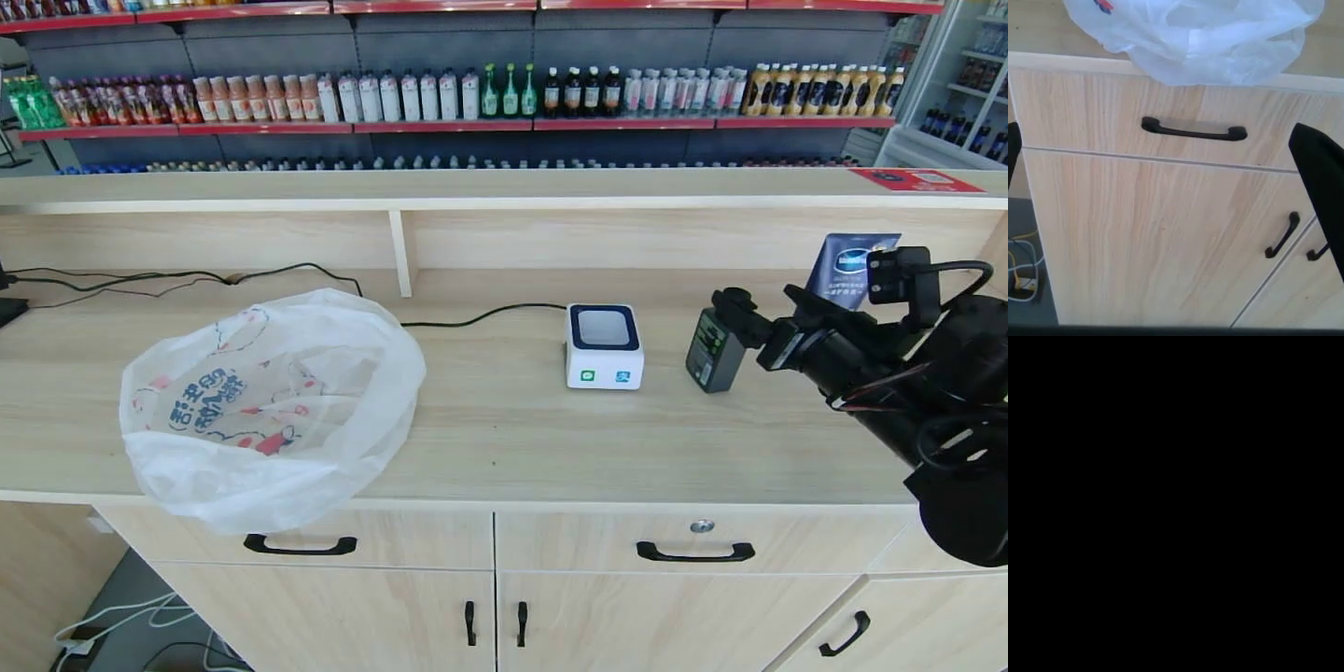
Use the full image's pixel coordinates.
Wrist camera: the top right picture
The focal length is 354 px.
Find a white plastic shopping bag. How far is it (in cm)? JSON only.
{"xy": [1196, 1], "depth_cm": 30.3}
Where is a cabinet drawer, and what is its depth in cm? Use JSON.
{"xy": [1111, 108], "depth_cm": 42.1}
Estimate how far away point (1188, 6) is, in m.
0.303
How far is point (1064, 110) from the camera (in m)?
0.428
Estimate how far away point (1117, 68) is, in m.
0.380
